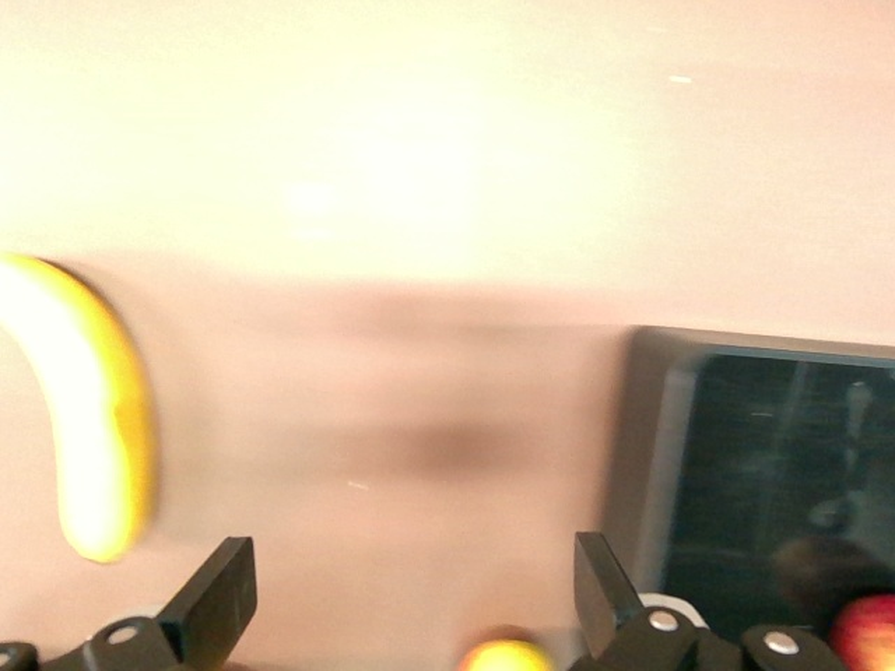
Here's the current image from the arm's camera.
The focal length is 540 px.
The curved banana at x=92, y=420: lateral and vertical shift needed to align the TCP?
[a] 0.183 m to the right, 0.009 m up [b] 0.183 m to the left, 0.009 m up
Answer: b
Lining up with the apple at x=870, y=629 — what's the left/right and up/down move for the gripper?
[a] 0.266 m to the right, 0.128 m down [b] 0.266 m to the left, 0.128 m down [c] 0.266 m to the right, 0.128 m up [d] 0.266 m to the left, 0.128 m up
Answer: a
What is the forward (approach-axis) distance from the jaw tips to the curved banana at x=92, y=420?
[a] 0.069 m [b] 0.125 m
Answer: b
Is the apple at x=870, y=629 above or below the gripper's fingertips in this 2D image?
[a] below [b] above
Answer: a
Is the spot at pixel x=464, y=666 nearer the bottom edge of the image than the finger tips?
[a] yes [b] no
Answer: a
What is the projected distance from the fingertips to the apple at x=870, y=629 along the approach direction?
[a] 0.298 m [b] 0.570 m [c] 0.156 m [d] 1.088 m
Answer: c
